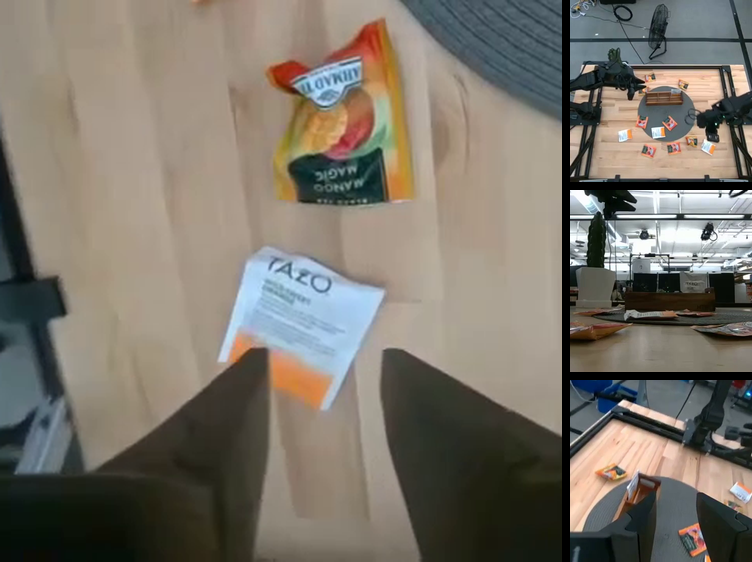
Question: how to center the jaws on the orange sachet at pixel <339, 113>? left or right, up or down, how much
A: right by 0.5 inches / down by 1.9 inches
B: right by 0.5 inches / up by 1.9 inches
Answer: B

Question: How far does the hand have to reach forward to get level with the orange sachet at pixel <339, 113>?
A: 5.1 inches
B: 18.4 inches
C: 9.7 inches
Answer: A

